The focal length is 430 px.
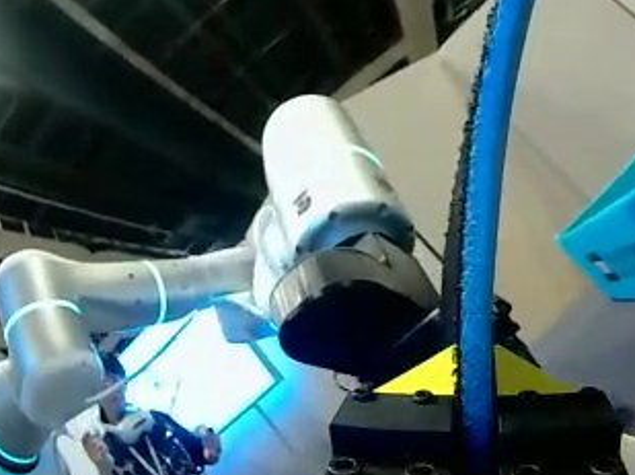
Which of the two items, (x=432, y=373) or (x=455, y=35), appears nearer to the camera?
(x=432, y=373)

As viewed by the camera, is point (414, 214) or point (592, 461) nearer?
point (592, 461)

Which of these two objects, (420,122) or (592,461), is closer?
(592,461)

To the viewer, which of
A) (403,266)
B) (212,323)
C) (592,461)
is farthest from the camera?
(212,323)

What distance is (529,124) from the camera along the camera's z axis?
1722 millimetres

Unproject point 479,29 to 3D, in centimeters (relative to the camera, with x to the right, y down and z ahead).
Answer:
(72.8, -100.2, 179.6)

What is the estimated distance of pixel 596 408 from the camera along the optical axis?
6.8 centimetres

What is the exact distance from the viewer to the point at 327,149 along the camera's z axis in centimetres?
34.3

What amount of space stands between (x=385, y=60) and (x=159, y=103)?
296.3 centimetres

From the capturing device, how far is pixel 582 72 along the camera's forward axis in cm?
154.7

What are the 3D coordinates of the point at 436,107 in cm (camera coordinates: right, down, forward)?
(52.1, -58.4, 183.1)

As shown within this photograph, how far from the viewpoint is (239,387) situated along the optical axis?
6.758ft

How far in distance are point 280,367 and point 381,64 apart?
4.408 m

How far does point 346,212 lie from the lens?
28.9 cm

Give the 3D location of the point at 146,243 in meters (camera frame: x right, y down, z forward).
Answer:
(-2.328, 0.133, 5.508)

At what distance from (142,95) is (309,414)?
3.489 meters

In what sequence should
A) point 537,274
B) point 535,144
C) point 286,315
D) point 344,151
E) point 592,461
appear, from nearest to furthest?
1. point 592,461
2. point 286,315
3. point 344,151
4. point 537,274
5. point 535,144

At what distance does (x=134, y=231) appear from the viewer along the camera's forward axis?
528.4 centimetres

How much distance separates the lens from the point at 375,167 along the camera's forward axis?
1.097 ft

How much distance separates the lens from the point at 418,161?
175.4 centimetres

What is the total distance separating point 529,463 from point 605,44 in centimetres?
205.7

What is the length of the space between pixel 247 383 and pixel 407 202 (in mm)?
1183

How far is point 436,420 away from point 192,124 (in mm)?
4959
